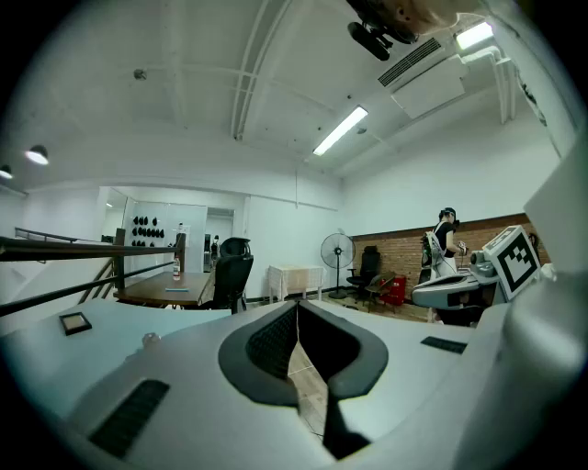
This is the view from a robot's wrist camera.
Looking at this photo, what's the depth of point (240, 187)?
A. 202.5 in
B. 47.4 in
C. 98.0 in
C. 98.0 in
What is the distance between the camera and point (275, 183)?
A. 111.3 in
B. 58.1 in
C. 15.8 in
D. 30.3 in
A. 111.3 in
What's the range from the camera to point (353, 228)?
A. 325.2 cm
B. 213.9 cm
A. 325.2 cm
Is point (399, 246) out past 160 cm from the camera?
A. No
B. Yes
B. Yes
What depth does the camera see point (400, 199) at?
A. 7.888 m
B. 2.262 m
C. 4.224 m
B. 2.262 m
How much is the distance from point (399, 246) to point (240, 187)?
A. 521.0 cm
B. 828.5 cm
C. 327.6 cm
C. 327.6 cm
